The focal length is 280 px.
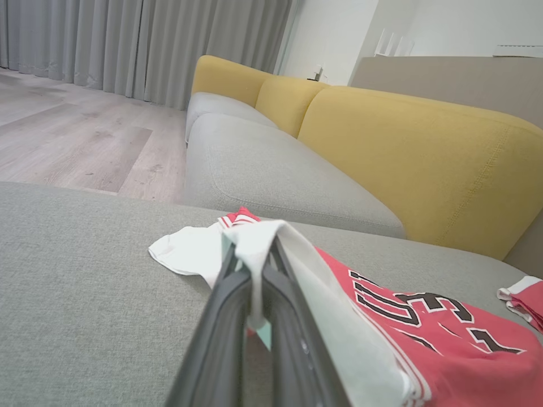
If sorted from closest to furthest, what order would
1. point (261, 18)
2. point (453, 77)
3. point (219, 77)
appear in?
point (453, 77), point (219, 77), point (261, 18)

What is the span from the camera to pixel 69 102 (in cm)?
219.0

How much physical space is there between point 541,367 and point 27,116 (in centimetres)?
232.9

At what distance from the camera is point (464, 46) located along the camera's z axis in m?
1.429

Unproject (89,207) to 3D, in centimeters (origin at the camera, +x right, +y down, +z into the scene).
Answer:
(-22.4, 0.4, 32.5)

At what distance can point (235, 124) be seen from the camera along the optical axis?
1.275 metres

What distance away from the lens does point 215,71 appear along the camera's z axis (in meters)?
2.582

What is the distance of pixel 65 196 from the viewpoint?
33.6cm

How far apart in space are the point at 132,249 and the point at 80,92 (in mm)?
3228

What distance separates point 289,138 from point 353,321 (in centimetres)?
131.1

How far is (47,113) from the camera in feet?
5.827

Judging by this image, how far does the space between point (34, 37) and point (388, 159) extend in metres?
3.688

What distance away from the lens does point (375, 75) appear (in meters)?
1.636

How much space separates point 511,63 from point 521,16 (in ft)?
1.644

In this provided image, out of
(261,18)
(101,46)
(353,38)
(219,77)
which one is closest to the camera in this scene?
(353,38)

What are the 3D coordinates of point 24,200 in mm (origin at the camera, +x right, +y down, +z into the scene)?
(-291, -4, 302)

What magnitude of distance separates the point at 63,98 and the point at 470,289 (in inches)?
116.79

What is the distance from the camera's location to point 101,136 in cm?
167.4

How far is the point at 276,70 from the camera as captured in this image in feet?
11.365

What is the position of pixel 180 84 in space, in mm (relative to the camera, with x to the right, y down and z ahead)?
(-1089, -1429, 3297)

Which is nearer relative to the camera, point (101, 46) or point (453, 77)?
point (453, 77)

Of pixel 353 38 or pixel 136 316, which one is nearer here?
pixel 136 316

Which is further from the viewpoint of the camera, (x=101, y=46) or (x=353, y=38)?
(x=101, y=46)
